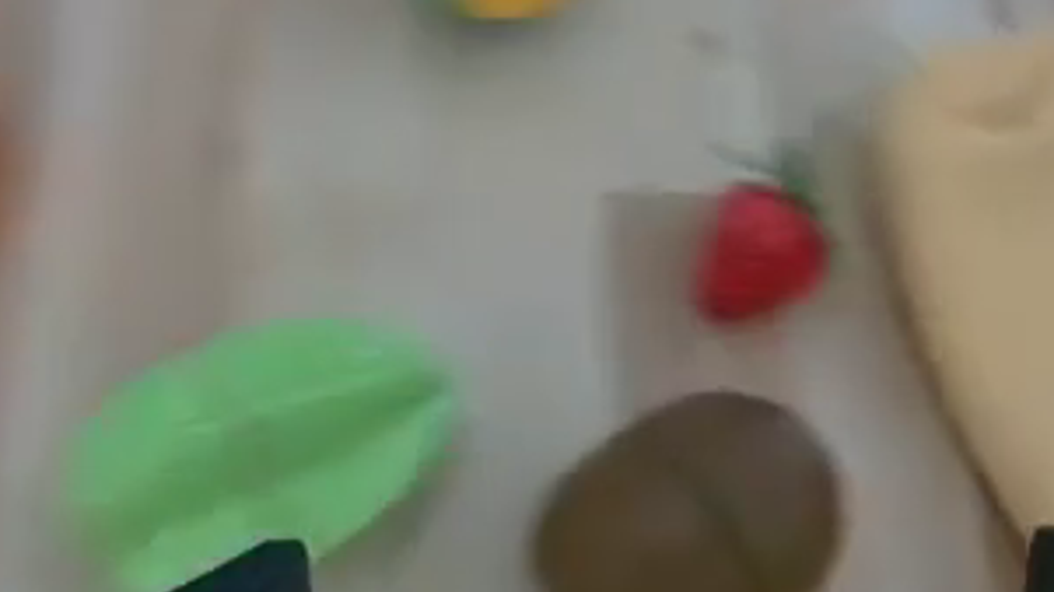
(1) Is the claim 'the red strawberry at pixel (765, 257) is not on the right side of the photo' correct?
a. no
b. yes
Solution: a.
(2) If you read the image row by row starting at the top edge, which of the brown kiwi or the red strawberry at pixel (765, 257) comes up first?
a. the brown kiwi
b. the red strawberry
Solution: b.
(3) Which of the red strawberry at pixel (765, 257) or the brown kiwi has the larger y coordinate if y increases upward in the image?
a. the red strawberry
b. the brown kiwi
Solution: a.
